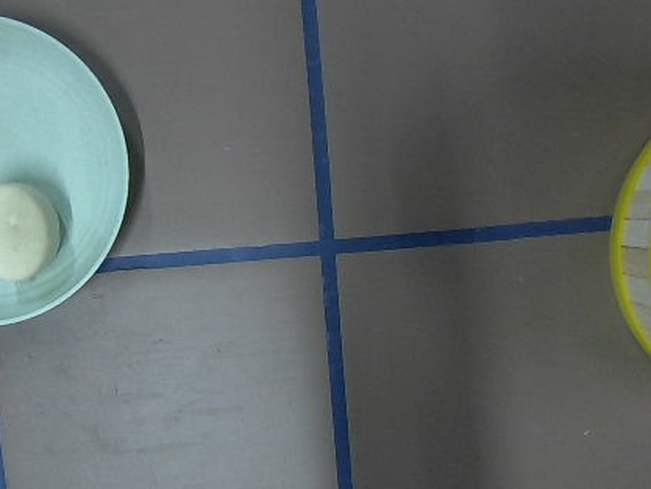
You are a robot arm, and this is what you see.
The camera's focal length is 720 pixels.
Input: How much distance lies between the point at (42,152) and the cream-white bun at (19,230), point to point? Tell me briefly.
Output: Roughly 64 millimeters in a straight line.
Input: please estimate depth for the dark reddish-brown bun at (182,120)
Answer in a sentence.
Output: I can't see the dark reddish-brown bun here.
